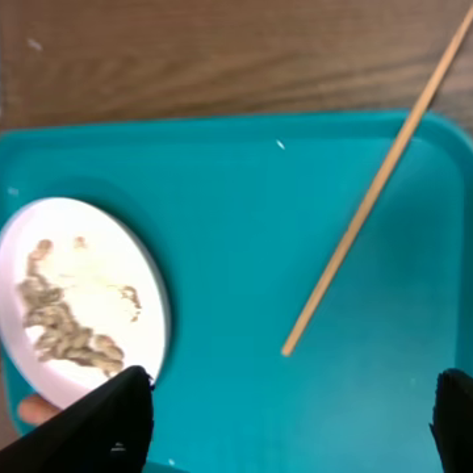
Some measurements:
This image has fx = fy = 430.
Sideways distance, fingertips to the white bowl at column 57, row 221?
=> left by 20.0 centimeters
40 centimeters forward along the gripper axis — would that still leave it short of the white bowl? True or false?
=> false
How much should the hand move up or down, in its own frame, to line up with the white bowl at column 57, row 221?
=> down by 6.7 centimeters
